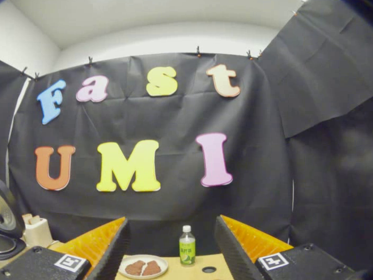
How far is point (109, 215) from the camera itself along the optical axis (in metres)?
0.721

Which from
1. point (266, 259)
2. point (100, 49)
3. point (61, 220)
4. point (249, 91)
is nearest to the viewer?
point (266, 259)

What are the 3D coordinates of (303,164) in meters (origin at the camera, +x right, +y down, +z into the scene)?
(0.636, 0.131, 0.747)

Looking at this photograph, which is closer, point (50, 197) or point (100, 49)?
point (50, 197)

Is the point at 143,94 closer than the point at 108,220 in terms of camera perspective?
No

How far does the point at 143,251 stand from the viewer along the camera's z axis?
671mm

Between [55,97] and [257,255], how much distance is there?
127.6 centimetres

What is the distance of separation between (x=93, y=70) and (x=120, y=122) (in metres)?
0.547

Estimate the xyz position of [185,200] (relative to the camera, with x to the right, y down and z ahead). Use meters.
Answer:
(0.002, 0.337, 0.780)

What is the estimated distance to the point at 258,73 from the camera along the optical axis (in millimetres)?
1066

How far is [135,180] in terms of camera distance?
2.654ft

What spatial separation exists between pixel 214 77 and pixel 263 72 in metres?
0.391

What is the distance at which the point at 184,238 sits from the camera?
0.527 meters

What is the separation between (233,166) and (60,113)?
3.622 ft

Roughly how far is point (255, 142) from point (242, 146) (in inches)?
3.43

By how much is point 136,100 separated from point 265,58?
1010 mm

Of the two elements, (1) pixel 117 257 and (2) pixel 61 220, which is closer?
(1) pixel 117 257

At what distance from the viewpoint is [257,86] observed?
1.030 m

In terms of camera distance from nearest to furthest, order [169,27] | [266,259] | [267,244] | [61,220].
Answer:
[266,259] < [267,244] < [61,220] < [169,27]

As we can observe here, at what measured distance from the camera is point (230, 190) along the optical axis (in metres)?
0.824

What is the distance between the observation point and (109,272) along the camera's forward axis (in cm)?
6.6

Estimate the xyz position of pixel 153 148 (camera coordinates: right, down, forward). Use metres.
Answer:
(-0.172, 0.050, 0.878)

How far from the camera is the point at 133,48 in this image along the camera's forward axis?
4.970ft
